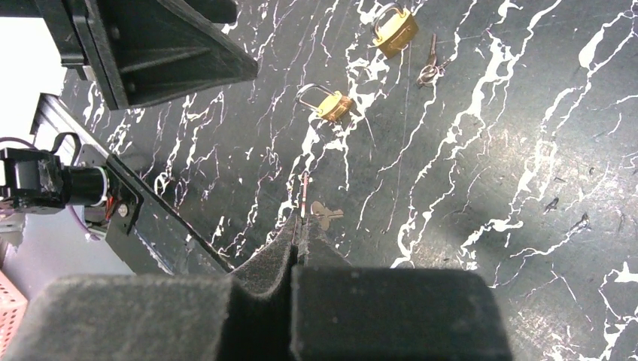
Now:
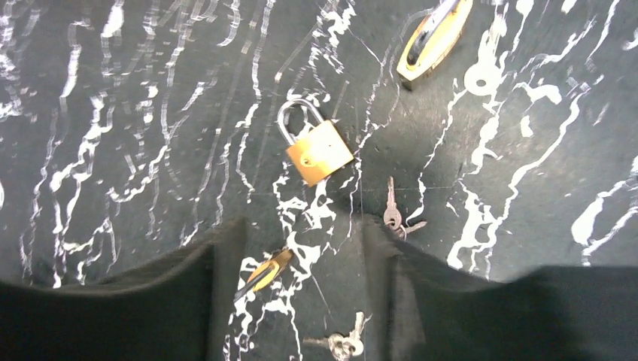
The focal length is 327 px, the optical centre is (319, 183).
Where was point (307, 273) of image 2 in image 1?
[361, 115]
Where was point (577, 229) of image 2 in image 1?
[581, 57]
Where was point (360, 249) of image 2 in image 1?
[405, 92]
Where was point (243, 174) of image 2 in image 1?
[324, 46]
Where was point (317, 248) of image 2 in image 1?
[372, 95]
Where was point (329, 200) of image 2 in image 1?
[385, 57]
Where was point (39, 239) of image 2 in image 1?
[171, 113]
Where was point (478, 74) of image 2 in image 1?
out of view
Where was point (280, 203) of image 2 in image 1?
[348, 64]
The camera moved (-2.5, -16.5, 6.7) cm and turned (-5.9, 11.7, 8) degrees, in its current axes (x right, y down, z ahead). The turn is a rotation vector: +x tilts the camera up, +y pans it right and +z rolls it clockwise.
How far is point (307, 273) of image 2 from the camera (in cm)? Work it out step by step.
Match in image 1: (361, 115)
Lens distortion: small
With the camera's turn undone = (361, 115) rotated by (5.9, -11.7, -8) degrees = (282, 79)
Disparity in y = 79 - 273 = -194 px
Pixels from centre = 79 - 183 = -104 px
Depth = (focal length * move down - pixels from centre * move ahead) / disparity = (327 * (-16.5) - (-104) * 6.7) / (-194) = (-5395.5 - (-696.8)) / (-194) = -4698.7 / (-194) = 24.2 cm
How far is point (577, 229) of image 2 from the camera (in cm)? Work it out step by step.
Match in image 1: (581, 57)
Lens distortion: small
With the camera's turn undone = (581, 57) rotated by (5.9, -11.7, -8) degrees = (475, 6)
Disparity in y = 6 - 229 = -223 px
Pixels from centre = 6 - 183 = -177 px
Depth = (focal length * move down - pixels from centre * move ahead) / disparity = (327 * (-16.5) - (-177) * 6.7) / (-223) = (-5395.5 - (-1185.9)) / (-223) = -4209.6 / (-223) = 18.9 cm
